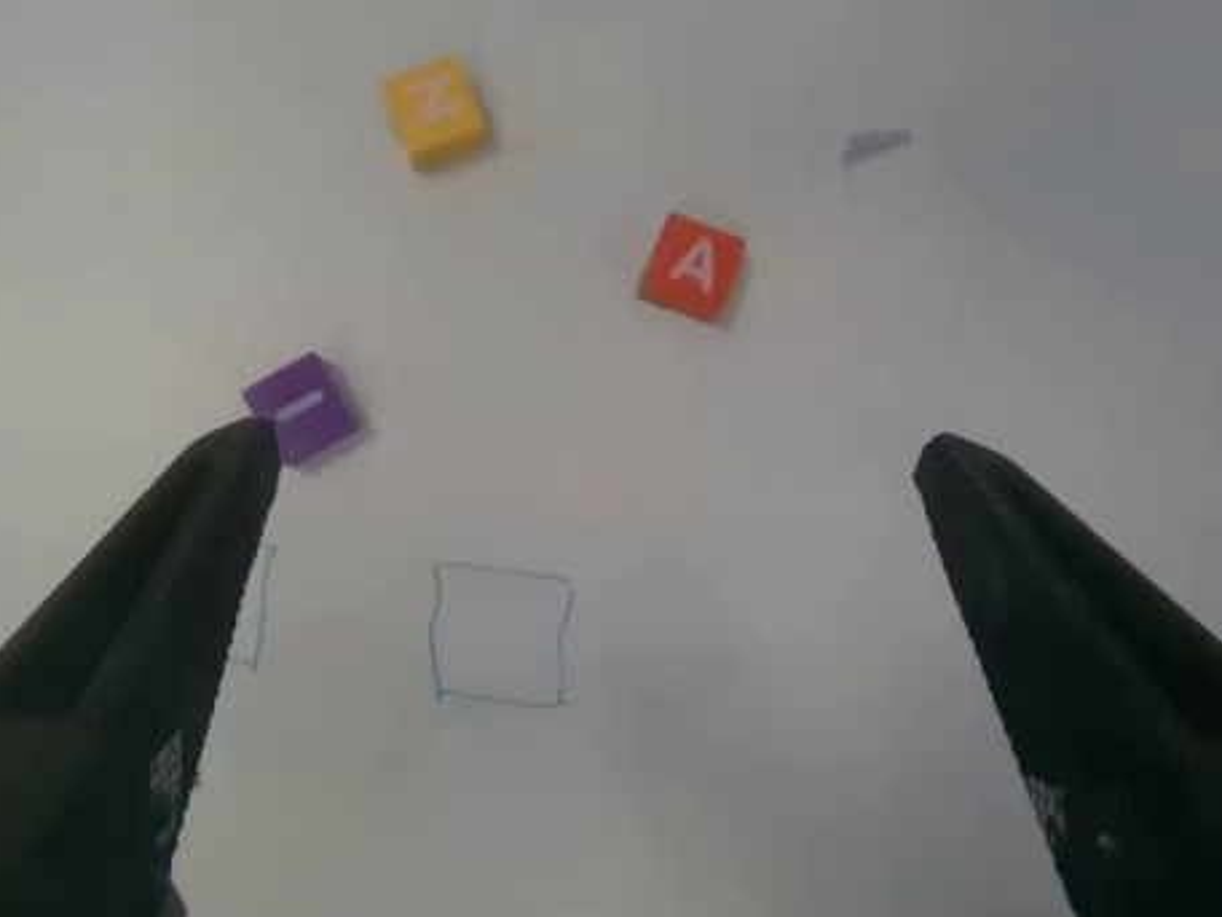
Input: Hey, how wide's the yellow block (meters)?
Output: 0.033
